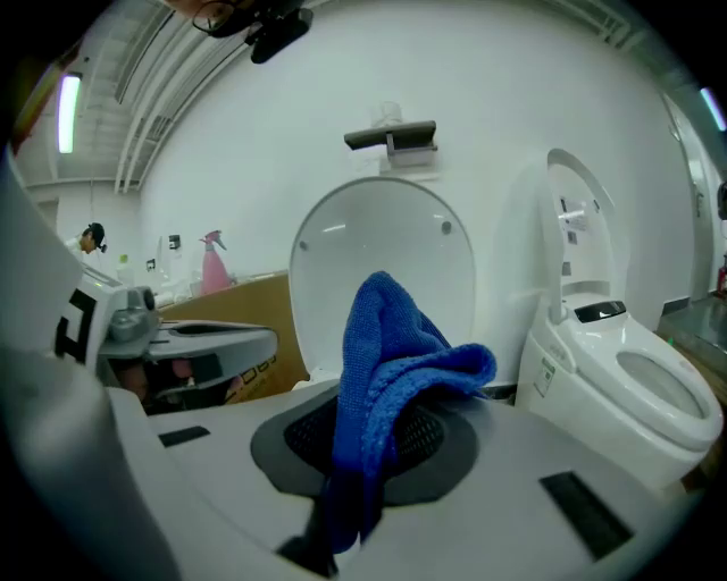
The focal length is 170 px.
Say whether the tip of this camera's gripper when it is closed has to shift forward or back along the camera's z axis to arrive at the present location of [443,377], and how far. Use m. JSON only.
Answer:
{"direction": "back", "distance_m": 0.042}

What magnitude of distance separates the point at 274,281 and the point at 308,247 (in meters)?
0.292

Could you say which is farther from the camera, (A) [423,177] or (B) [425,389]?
(A) [423,177]

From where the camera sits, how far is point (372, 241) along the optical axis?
1.035ft

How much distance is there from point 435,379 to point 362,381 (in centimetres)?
3.4

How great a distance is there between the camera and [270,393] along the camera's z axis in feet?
1.525

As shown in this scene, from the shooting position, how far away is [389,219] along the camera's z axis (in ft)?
0.977

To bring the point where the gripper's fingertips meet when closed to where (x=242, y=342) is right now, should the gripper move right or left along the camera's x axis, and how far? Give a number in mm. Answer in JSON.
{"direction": "left", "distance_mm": 93}

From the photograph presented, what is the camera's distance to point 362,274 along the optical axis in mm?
329

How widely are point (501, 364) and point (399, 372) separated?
796mm

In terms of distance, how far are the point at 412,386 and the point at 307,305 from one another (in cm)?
33.4

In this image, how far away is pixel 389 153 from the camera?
0.453m

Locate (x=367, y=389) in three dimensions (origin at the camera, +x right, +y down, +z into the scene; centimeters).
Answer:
(0.0, 4.6, 7.5)

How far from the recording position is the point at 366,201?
30.3 centimetres

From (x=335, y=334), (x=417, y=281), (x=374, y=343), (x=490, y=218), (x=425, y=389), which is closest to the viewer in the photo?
(x=425, y=389)

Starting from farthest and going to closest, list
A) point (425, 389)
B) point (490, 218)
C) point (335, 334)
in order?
point (490, 218)
point (335, 334)
point (425, 389)

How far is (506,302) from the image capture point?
53.7 centimetres

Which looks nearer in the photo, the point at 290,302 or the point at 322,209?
the point at 322,209

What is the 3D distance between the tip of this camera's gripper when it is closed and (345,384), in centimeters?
3.1

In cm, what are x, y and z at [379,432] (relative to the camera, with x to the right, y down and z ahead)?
(0.5, 6.3, 6.4)

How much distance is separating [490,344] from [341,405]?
72.9 cm

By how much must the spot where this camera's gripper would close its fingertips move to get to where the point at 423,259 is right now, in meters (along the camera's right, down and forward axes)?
(0.103, -0.111, 0.182)

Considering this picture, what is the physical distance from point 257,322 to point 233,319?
0.274 feet

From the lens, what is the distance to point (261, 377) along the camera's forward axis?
448mm

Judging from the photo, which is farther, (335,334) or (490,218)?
(490,218)

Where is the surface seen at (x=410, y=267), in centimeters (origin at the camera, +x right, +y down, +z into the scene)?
(7.6, -4.5, 29.9)

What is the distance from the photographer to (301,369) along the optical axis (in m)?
0.630
